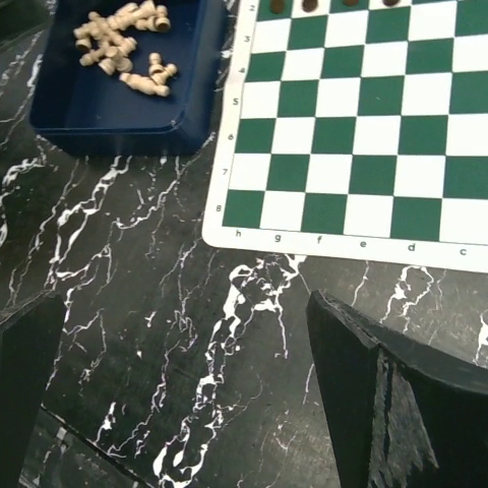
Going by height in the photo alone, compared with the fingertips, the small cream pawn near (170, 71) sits higher.
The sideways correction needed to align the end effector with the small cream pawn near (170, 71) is 0.025 m to the left.
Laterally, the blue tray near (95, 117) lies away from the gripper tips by 0.114 m to the left.
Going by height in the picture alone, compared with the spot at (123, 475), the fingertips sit higher.
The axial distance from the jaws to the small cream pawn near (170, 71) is 0.366 m.
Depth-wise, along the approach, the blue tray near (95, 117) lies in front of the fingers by 0.358 m.
